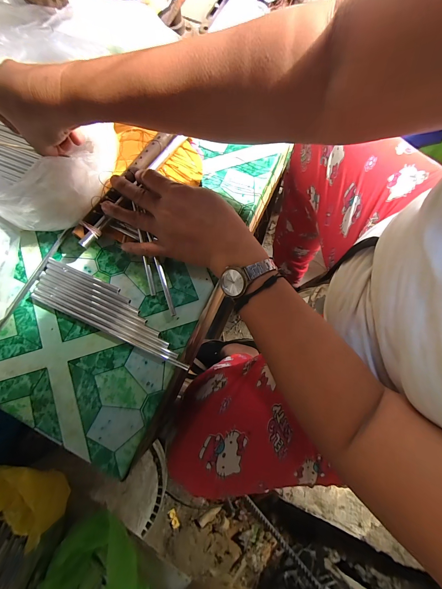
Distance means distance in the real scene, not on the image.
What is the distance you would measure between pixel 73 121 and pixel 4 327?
0.777ft

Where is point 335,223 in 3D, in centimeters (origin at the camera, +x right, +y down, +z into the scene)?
(20.6, -12.7, 45.1)

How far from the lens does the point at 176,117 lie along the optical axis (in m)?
0.227

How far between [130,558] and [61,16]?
0.726 metres

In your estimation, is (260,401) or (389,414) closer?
(389,414)

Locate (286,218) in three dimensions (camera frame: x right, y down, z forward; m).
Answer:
(0.158, -0.182, 0.606)

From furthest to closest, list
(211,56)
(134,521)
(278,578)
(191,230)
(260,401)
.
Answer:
(278,578), (134,521), (260,401), (191,230), (211,56)

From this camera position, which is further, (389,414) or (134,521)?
(134,521)

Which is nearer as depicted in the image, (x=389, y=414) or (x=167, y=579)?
(x=389, y=414)

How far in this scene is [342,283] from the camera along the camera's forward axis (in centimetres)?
35.7

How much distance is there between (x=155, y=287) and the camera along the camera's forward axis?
0.982ft

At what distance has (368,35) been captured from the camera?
168mm

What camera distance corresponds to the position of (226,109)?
21.6 cm

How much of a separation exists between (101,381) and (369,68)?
35.7 cm

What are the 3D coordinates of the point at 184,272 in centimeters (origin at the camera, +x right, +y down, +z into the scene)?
(-4.4, -2.6, 30.4)

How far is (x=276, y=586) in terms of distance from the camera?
64.6 centimetres

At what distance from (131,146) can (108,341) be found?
25.2 cm

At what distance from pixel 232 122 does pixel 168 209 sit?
100 millimetres

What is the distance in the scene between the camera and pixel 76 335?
0.288 meters

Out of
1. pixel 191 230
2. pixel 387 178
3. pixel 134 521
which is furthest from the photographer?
pixel 134 521

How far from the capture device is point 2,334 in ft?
0.951

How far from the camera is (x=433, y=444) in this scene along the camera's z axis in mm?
171

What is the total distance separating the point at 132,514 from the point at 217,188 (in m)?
0.602
